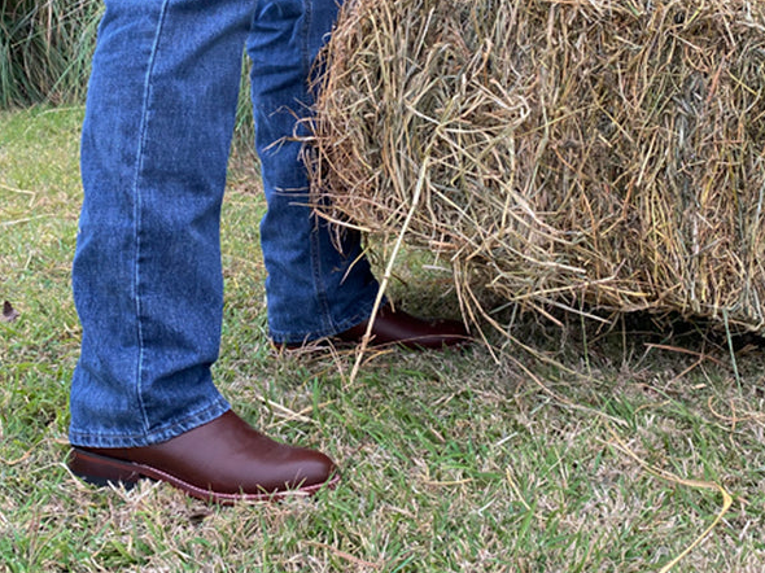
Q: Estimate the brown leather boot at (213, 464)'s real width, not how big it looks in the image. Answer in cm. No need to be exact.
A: 9 centimeters
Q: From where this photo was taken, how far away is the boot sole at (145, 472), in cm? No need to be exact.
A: 162 centimeters
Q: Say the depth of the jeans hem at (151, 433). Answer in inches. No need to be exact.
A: 63 inches
